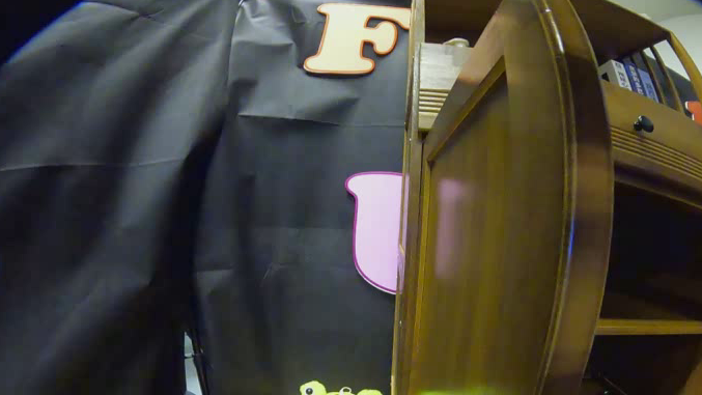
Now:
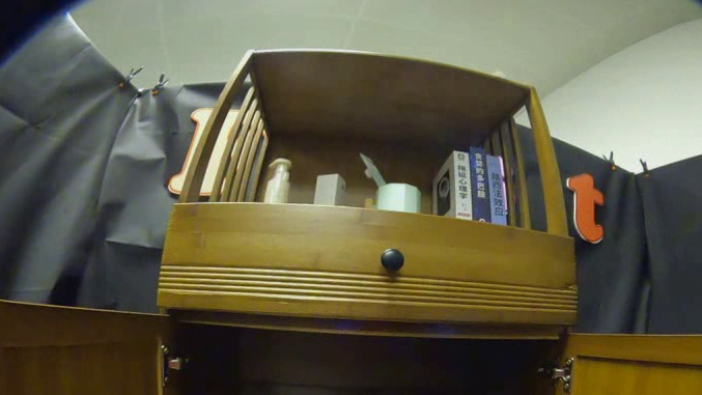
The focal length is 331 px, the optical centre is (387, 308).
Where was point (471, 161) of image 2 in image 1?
[627, 70]
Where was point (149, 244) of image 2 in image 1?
[292, 116]
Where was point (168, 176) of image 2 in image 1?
[302, 58]
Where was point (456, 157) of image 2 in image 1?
[614, 65]
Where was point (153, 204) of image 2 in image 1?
[289, 82]
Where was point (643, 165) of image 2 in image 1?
out of view
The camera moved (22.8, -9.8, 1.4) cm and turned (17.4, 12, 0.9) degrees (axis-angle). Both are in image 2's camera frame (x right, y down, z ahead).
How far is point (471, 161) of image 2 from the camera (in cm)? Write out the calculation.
Same point in image 1: (627, 70)
Lens distortion: too large to triangulate
Depth ≈ 60.8 cm
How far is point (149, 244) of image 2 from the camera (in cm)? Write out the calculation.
Same point in image 1: (292, 116)
Lens distortion: too large to triangulate
Depth ≈ 62.3 cm
